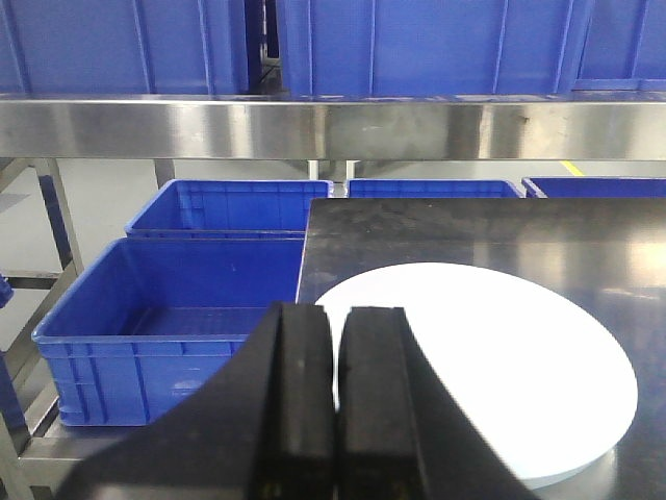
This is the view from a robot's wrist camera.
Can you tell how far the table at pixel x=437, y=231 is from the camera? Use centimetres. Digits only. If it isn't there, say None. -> 48.3
